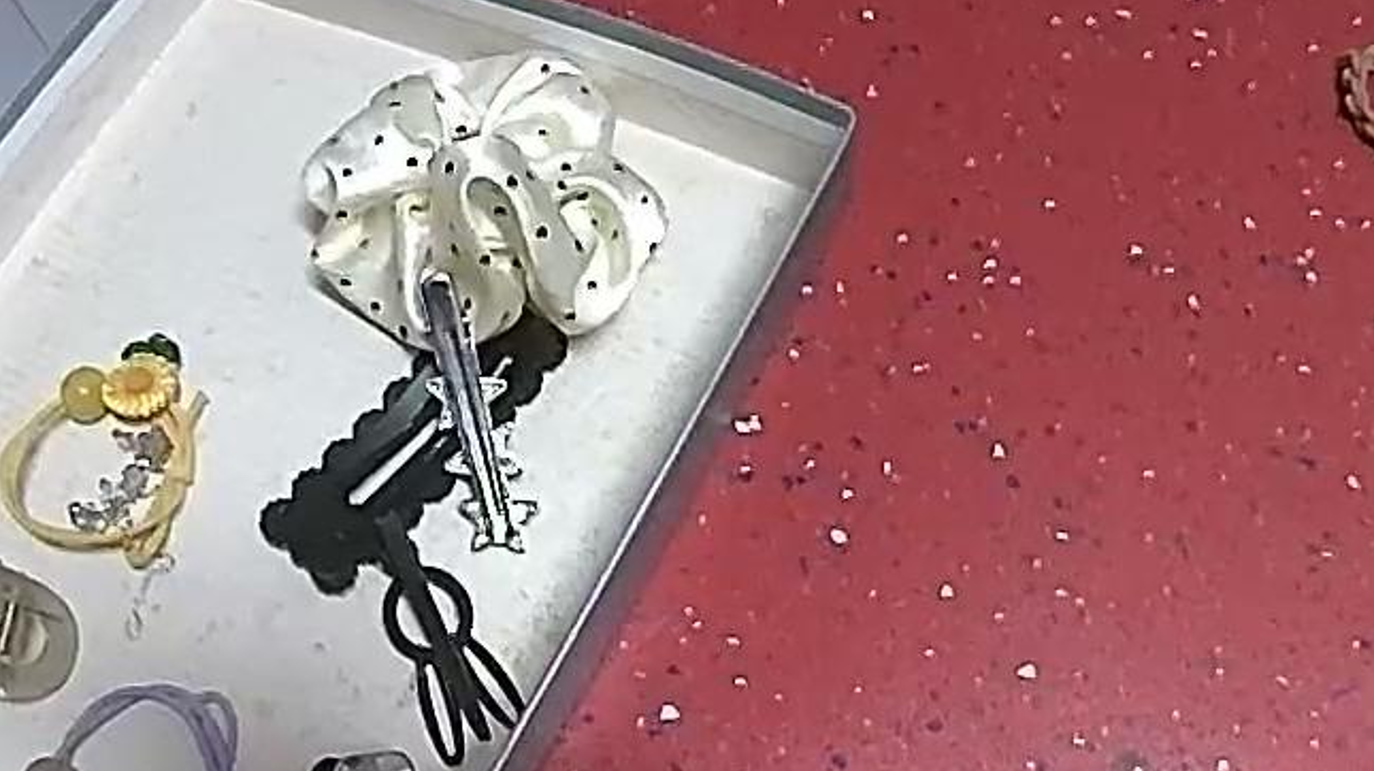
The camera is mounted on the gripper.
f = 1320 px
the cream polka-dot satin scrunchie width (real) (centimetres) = 7.5
